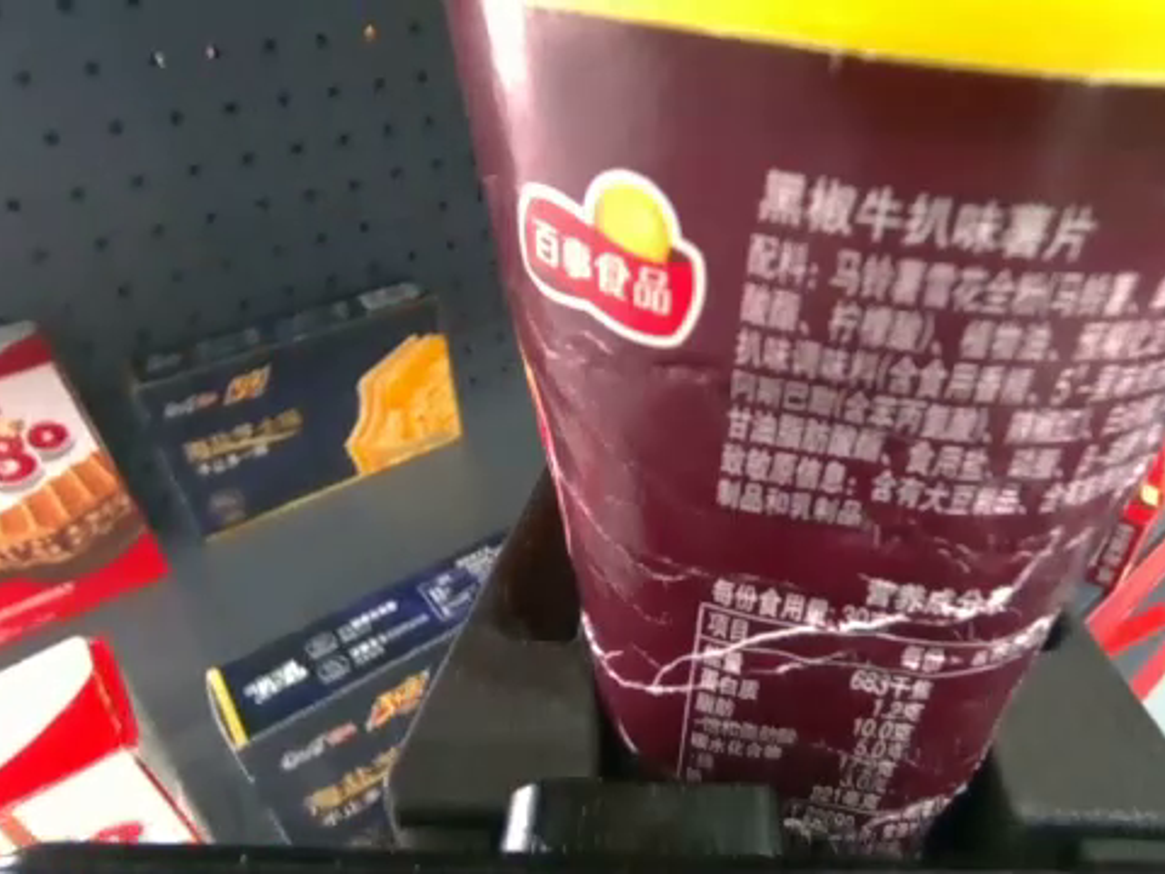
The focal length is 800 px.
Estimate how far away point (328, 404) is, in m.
0.455
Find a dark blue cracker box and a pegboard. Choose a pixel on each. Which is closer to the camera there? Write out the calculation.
Dark blue cracker box: pixel (302, 401), depth ≈ 44.2 cm
Pegboard: pixel (188, 159), depth ≈ 37.9 cm
Compare the depths: 37.9 < 44.2
Answer: pegboard
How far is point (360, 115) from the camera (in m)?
0.426
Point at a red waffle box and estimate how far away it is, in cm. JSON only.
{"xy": [32, 545], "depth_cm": 36.1}
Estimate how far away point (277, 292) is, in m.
0.437
